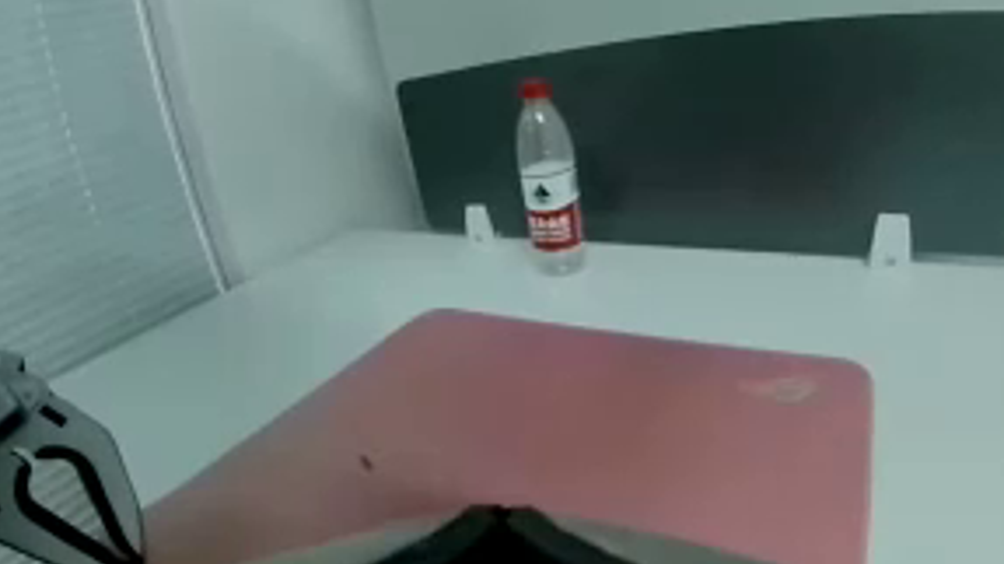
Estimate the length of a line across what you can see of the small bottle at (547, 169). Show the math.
True size ≈ 22.3 cm
Endpoints: (537, 81), (560, 272)
Apparent size = √((560 - 537)² + (272 - 81)²) = 192 px
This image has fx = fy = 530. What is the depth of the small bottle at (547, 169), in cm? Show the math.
Depth = focal length × true size / apparent size = 530 × 22.3 / 192 = 61.6 cm
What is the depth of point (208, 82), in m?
0.80
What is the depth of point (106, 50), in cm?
67.9
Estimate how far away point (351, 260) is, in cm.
84.4
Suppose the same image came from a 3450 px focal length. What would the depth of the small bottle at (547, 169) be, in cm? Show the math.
Depth = focal length × true size / apparent size = 3450 × 22.3 / 192 = 400.7 cm
